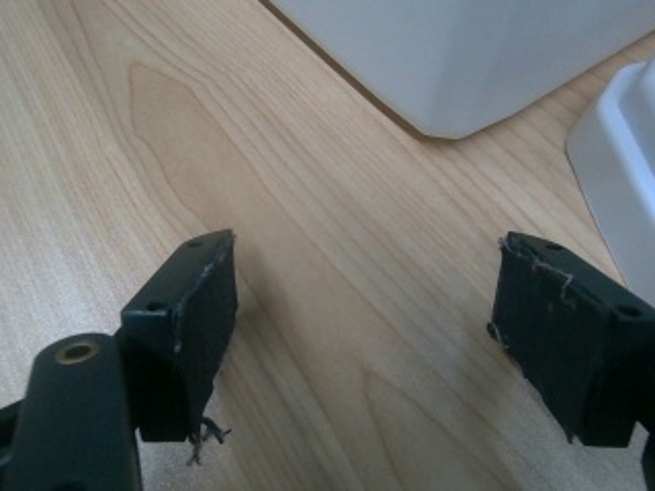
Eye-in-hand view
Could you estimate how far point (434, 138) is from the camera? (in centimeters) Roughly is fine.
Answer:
approx. 13 cm
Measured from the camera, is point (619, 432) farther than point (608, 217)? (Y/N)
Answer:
N
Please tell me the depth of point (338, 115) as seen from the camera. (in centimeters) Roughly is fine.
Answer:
approx. 14 cm
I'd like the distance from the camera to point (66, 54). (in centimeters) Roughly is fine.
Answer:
approx. 15 cm
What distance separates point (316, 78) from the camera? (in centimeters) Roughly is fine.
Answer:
approx. 15 cm
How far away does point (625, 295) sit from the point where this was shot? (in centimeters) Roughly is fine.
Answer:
approx. 7 cm
